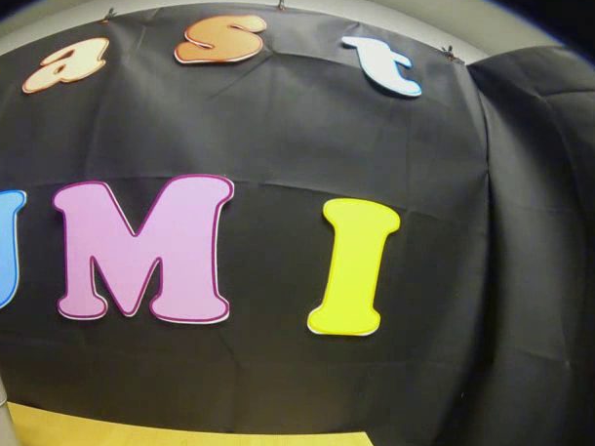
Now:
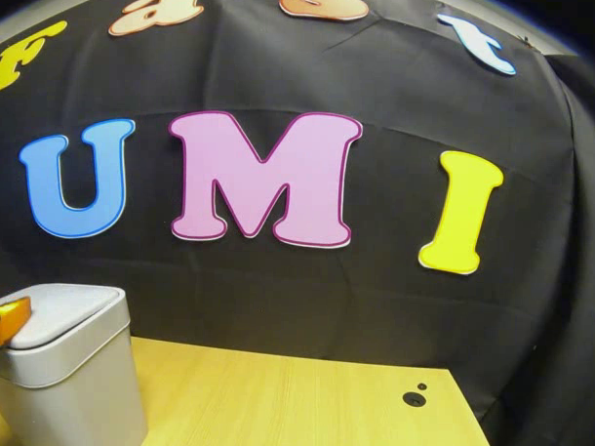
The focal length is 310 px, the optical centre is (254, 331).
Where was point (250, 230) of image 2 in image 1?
[128, 309]
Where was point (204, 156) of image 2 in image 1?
[82, 232]
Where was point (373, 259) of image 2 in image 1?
[257, 329]
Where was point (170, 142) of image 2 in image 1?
[54, 216]
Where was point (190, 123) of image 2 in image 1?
[71, 195]
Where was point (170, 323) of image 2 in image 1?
[70, 399]
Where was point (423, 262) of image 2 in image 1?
[314, 328]
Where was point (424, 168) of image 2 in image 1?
[307, 222]
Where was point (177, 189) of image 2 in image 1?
[61, 266]
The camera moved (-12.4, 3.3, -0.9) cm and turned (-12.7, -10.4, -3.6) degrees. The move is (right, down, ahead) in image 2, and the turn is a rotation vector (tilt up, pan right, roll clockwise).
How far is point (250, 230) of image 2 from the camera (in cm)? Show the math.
In image 1: (128, 309)
Lens distortion: too large to triangulate
Estimated depth ~ 57.9 cm
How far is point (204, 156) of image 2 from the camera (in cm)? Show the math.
In image 1: (82, 232)
Lens distortion: too large to triangulate
Estimated depth ~ 49.1 cm
